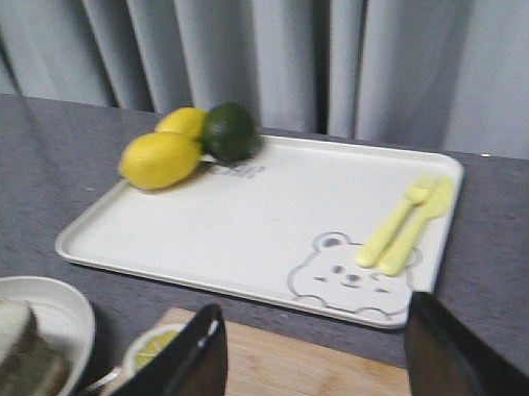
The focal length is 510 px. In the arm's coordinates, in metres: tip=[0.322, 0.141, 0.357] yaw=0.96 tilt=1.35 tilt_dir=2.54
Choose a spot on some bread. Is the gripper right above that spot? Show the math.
Bread: pixel (22, 372)
Going straight down, the gripper lands: below the image
Error right in the image ≈ -0.217 m
Error up in the image ≈ 0.148 m
Image right, in the arm's axes = (cos(yaw), sin(yaw)) = (cos(0.96), sin(0.96)) = (0.574, 0.819)
Image up, in the arm's axes = (-sin(yaw), cos(yaw)) = (-0.819, 0.574)
Move = error right · image right + error up · image up = -0.217 · (0.574, 0.819) + 0.148 · (-0.819, 0.574) = (-0.246, -0.093) m
New position = tip + move = (0.322, 0.141) + (-0.246, -0.093) = (0.076, 0.048) m
Distance to move = √((-0.246)² + (-0.093)²) = 0.263 m
Lined up (within 0.02 m)? 0.263 ≥ 0.02, so no
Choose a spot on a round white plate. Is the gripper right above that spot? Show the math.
Round white plate: pixel (66, 320)
Going straight down, the gripper lands: below the image
Error right in the image ≈ -0.226 m
Error up in the image ≈ 0.222 m
Image right, in the arm's axes = (cos(yaw), sin(yaw)) = (cos(0.96), sin(0.96)) = (0.574, 0.819)
Image up, in the arm's axes = (-sin(yaw), cos(yaw)) = (-0.819, 0.574)
Move = error right · image right + error up · image up = -0.226 · (0.574, 0.819) + 0.222 · (-0.819, 0.574) = (-0.312, -0.058) m
New position = tip + move = (0.322, 0.141) + (-0.312, -0.058) = (0.010, 0.083) m
Distance to move = √((-0.312)² + (-0.058)²) = 0.317 m
Lined up (within 0.02 m)? 0.317 ≥ 0.02, so no
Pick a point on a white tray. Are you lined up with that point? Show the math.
White tray: pixel (269, 229)
Going straight down, the gripper lands: below the image
Error right in the image ≈ -0.067 m
Error up in the image ≈ 0.344 m
Image right, in the arm's axes = (cos(yaw), sin(yaw)) = (cos(0.96), sin(0.96)) = (0.574, 0.819)
Image up, in the arm's axes = (-sin(yaw), cos(yaw)) = (-0.819, 0.574)
Move = error right · image right + error up · image up = -0.067 · (0.574, 0.819) + 0.344 · (-0.819, 0.574) = (-0.320, 0.143) m
New position = tip + move = (0.322, 0.141) + (-0.320, 0.143) = (0.002, 0.284) m
Distance to move = √((-0.320)² + 0.143²) = 0.350 m
Lined up (within 0.02 m)? 0.350 ≥ 0.02, so no
